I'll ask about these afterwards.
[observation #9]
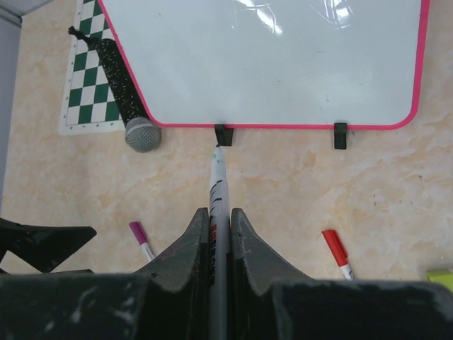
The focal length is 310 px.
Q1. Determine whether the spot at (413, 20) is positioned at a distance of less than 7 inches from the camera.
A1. No

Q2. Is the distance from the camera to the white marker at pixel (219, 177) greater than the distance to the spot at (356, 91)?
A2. No

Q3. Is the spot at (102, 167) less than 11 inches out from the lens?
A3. No

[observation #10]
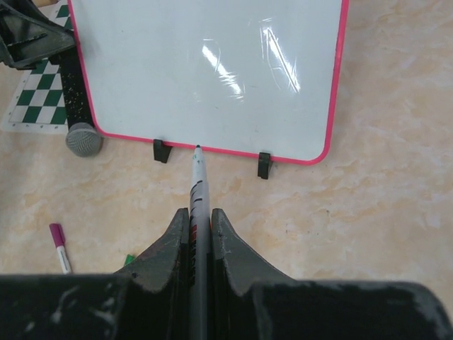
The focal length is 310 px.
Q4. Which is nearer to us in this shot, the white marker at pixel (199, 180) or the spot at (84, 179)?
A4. The white marker at pixel (199, 180)

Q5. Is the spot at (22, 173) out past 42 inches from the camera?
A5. No

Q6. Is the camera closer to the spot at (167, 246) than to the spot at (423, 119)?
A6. Yes

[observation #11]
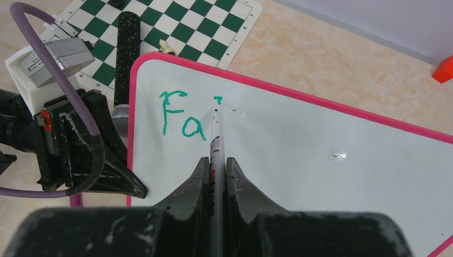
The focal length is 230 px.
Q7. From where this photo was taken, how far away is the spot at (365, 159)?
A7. Around 8.1 inches

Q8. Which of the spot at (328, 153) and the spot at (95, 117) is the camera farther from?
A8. The spot at (95, 117)

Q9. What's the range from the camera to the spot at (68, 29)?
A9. Around 8.4 inches

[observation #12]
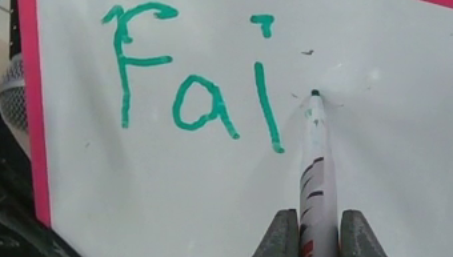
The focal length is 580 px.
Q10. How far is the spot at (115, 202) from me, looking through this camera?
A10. Around 9.5 inches

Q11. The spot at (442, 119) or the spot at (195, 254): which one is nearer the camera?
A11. The spot at (442, 119)

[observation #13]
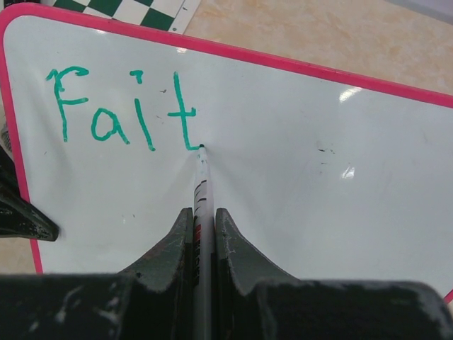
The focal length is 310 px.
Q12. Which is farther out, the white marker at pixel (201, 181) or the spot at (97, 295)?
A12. The white marker at pixel (201, 181)

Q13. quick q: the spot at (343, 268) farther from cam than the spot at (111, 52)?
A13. Yes

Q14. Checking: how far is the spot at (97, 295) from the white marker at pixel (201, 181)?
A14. Around 5.4 inches

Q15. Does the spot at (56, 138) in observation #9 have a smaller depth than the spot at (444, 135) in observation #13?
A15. No

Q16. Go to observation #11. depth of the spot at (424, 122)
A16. Around 17.5 inches

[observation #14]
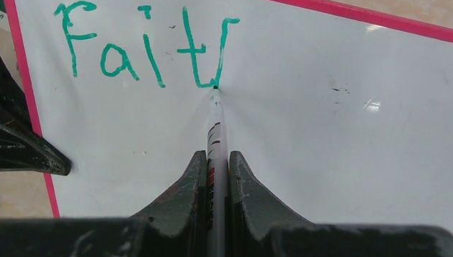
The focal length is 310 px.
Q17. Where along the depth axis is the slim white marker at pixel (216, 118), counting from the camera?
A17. Around 7.0 inches

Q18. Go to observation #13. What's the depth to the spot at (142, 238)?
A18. Around 9.3 inches

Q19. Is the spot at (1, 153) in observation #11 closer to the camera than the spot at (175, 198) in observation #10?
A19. Yes

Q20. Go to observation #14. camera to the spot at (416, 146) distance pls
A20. Around 7.8 inches

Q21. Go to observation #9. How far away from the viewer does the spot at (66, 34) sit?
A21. Around 25.7 inches

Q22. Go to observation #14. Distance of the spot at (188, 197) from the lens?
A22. Around 3.4 inches

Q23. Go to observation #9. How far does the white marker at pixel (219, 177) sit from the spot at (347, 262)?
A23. Around 9.2 inches

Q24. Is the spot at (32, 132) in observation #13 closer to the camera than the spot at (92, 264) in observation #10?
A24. Yes

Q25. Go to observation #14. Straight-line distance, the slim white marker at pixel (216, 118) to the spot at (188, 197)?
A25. Around 3.8 inches

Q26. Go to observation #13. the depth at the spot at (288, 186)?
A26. Around 8.0 inches

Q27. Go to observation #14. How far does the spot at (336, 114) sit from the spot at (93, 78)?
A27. Around 6.1 inches

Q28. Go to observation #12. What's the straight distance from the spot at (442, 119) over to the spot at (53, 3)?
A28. Around 5.3 inches

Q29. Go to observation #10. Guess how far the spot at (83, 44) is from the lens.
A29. Around 16.3 inches

